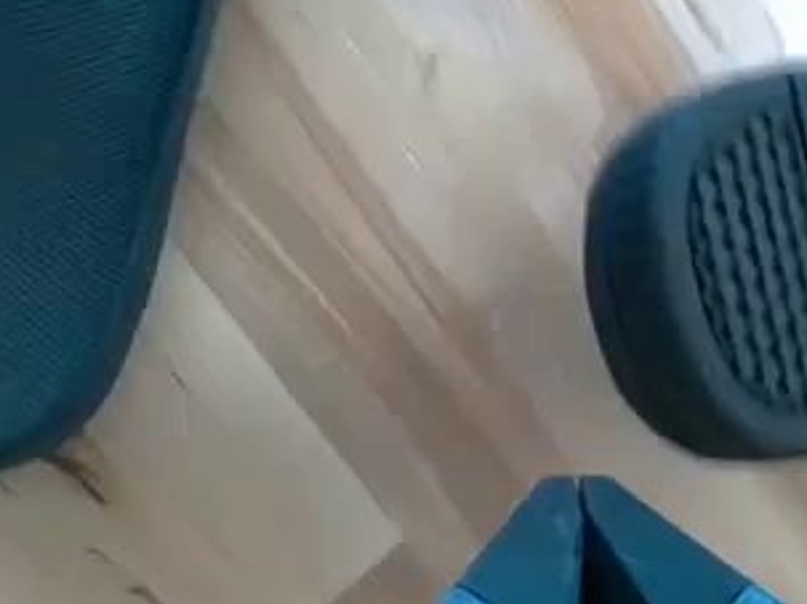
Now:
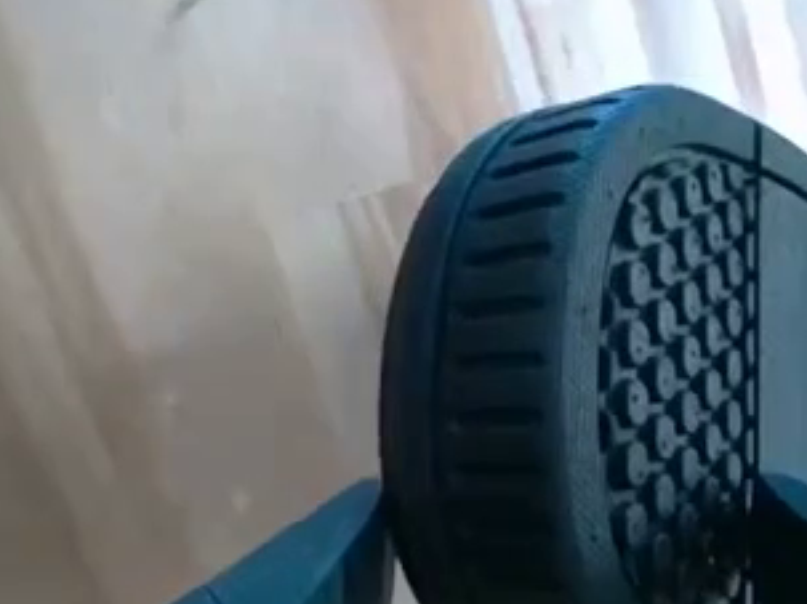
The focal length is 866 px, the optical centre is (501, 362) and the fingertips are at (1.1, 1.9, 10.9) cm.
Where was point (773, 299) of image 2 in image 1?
out of view
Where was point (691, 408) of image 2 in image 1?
[772, 281]
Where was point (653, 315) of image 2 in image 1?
[730, 238]
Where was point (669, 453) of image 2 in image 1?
[760, 313]
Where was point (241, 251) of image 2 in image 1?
[511, 216]
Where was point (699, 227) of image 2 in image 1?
[754, 172]
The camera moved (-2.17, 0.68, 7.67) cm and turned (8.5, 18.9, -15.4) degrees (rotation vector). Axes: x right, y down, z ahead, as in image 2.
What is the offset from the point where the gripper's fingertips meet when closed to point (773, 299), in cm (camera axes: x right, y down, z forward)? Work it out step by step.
Same point in image 1: out of view, so can't triangulate
Depth by eye ≈ 11.8 cm
Right of the camera = (x - centre x) × depth / focal length = (773 - 501) × 11.8 / 866 = 3.7 cm
Down from the camera = (y - centre y) × depth / focal length = (299 - 362) × 11.8 / 866 = -0.9 cm
From the fingertips = (right, down, depth) - fingertips = (3.7, -0.9, 11.8) - (1.1, 1.9, 10.9) = (2.6, -2.8, 0.9) cm
Would closing now pinch that exact spot? no
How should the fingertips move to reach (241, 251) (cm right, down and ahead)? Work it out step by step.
Same point in image 1: (511, 216)
Lens distortion: small
Without the rotation = (511, 216) rotated by (-8.5, -18.9, 15.4) degrees = (244, 311)
Shift in y = 311 - 251 = 60 px
Pixels from centre = 311 - 362 = -51 px
Depth = (focal length × move down - pixels from centre × move ahead) / shift = (866 × 0.68 - (-51) × 7.67) / 60 = (588.88 - (-391.17)) / 60 = 980.05 / 60 = 16.3 cm
Right of the camera = (x - centre x) × depth / focal length = (241 - 501) × 16.3 / 866 = -4.9 cm
Down from the camera = (y - centre y) × depth / focal length = (251 - 362) × 16.3 / 866 = -2.1 cm
From the fingertips = (right, down, depth) - fingertips = (-4.9, -2.1, 16.3) - (1.1, 1.9, 10.9) = (-6.0, -4.0, 5.4) cm
Would closing now pinch that exact spot? no
